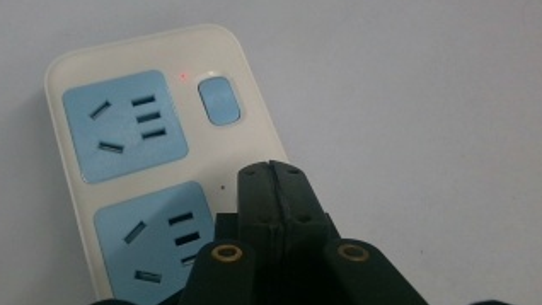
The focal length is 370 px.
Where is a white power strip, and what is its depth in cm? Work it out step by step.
Pixel: (162, 121)
Opposite edges: (71, 189), (276, 139)
Size in pixels = √((276 − 71)² + (189 − 139)²) = 211 px
True size ≈ 7.0 cm
Depth = focal length × true size ÷ size in pixels = 370 × 7.0 ÷ 211 = 12.3 cm
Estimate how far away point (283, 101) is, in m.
0.167
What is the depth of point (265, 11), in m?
0.179
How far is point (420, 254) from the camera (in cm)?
15.5
